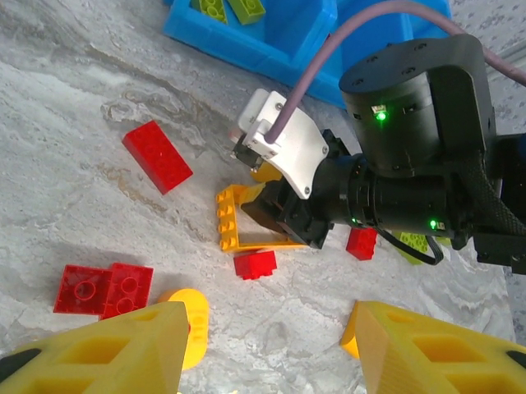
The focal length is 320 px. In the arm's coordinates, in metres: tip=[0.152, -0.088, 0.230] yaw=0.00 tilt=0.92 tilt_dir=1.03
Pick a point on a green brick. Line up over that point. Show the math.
Green brick: at (249, 11)
Spot straight below the gripper: (123, 305)
Offset right in the picture ≈ 0.100 m
Offset up in the picture ≈ 0.354 m
Picture right, in the arm's axes = (cos(yaw), sin(yaw)) = (cos(0.00), sin(0.00)) = (1.000, 0.000)
Picture up, in the arm's axes = (-sin(yaw), cos(yaw)) = (0.000, 1.000)
Move = offset right × picture right + offset up × picture up = 0.100 × (1.000, 0.000) + 0.354 × (0.000, 1.000) = (0.100, 0.354) m
Target = tip + move = (0.152, -0.088) + (0.100, 0.354) = (0.252, 0.266) m
Length of the move = √(0.100² + 0.354²) = 0.368 m
Lined up before the move (within 0.02 m)? 0.368 ≥ 0.02, so no
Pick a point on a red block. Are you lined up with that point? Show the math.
Red block: at (146, 143)
Spot straight below the gripper: (123, 305)
Offset right in the picture ≈ -0.001 m
Offset up in the picture ≈ 0.142 m
Picture right, in the arm's axes = (cos(yaw), sin(yaw)) = (cos(0.00), sin(0.00)) = (1.000, 0.000)
Picture up, in the arm's axes = (-sin(yaw), cos(yaw)) = (0.000, 1.000)
Move = offset right × picture right + offset up × picture up = -0.001 × (1.000, 0.000) + 0.142 × (0.000, 1.000) = (-0.001, 0.142) m
Target = tip + move = (0.152, -0.088) + (-0.001, 0.142) = (0.151, 0.054) m
Length of the move = √((-0.001)² + 0.142²) = 0.142 m
Lined up (within 0.02 m)? 0.142 ≥ 0.02, so no
